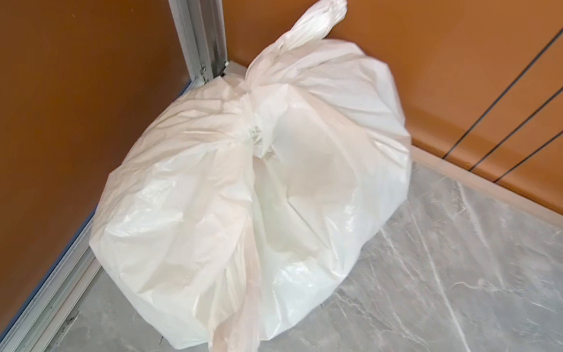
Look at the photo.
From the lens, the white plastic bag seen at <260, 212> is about 25.2 centimetres away.
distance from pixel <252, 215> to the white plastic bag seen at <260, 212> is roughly 1.7 centimetres
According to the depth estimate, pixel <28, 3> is 23.6 centimetres from the camera.
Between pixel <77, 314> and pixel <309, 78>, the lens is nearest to pixel <309, 78>.
